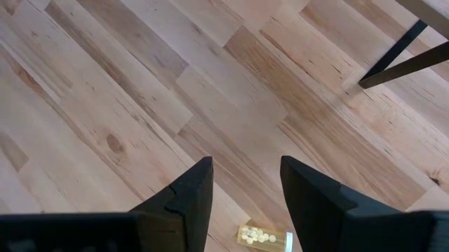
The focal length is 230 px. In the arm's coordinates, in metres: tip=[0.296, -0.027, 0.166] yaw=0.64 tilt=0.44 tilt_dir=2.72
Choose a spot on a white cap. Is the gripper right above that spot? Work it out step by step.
White cap: at (289, 240)
Going straight down, the gripper lands at: (269, 144)
Gap right in the image ≈ 0.024 m
Gap up in the image ≈ -0.118 m
Image right, in the arm's axes = (cos(yaw), sin(yaw)) = (cos(0.64), sin(0.64)) = (0.802, 0.597)
Image up, in the arm's axes = (-sin(yaw), cos(yaw)) = (-0.597, 0.802)
Move = gap right × image right + gap up × image up = 0.024 × (0.802, 0.597) + (-0.118) × (-0.597, 0.802) = (0.090, -0.080) m
Goal = tip + move = (0.296, -0.027) + (0.090, -0.080) = (0.386, -0.107) m
Distance to move = √(0.090² + (-0.080)²) = 0.120 m
Lined up (within 0.02 m)? 0.120 ≥ 0.02, so no
